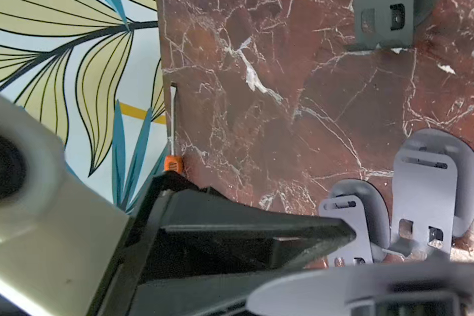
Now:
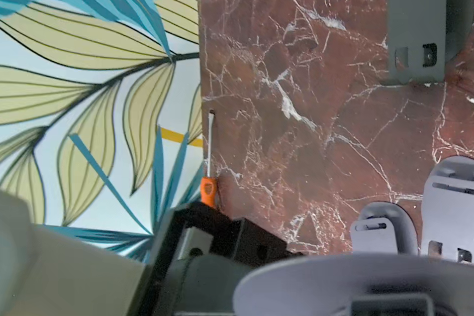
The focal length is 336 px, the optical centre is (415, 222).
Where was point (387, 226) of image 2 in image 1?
[357, 204]
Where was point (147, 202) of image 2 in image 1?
[109, 183]
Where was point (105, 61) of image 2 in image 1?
[52, 27]
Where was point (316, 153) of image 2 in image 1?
[283, 128]
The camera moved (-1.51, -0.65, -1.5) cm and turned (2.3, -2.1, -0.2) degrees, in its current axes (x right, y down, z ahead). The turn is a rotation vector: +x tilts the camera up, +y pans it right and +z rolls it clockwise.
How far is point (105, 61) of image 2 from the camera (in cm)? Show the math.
In image 1: (52, 27)
Lens distortion: small, but non-square pixels can throw off triangulation
Estimated depth ≈ 49.0 cm
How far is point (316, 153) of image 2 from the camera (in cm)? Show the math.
In image 1: (283, 128)
Lens distortion: small, but non-square pixels can throw off triangulation
Estimated depth ≈ 39.3 cm
